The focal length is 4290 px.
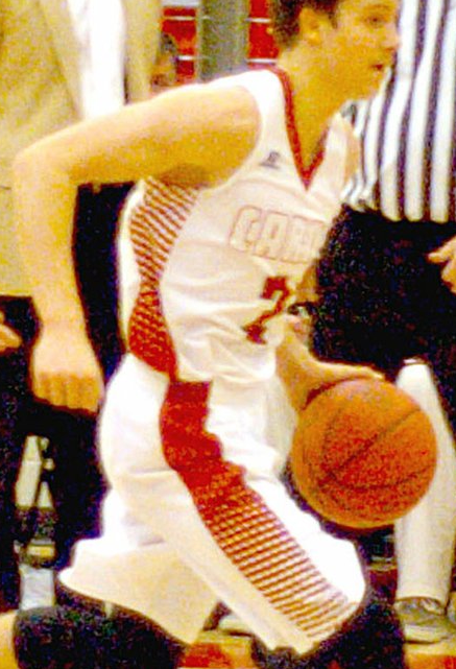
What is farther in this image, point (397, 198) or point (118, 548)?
point (397, 198)

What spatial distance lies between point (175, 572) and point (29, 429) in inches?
187

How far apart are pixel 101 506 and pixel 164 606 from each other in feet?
13.6

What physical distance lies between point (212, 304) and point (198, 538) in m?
0.39

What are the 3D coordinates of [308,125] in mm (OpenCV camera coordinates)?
(129, -334, 6864)

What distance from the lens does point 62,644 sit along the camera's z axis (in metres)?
7.08

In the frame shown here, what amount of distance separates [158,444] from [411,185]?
3.14 meters

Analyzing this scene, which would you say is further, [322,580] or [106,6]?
[106,6]

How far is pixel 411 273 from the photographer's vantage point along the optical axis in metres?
9.80

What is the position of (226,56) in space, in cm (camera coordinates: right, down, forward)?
(0, -85, 1309)

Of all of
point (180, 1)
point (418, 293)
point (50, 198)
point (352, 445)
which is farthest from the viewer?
point (180, 1)

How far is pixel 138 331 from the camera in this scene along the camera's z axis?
6902 mm

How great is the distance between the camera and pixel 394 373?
9.96 meters

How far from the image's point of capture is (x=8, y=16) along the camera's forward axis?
35.5 feet

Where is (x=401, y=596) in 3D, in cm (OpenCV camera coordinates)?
(48, 72, 1177)

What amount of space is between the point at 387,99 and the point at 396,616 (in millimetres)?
3389

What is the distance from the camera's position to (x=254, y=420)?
23.0 ft

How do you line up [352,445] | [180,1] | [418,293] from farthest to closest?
1. [180,1]
2. [418,293]
3. [352,445]

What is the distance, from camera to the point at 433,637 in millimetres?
11619

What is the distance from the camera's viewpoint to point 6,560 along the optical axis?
36.0 feet

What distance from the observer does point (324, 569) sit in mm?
6680

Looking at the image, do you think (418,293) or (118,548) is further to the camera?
(418,293)

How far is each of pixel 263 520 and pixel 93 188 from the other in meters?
4.00
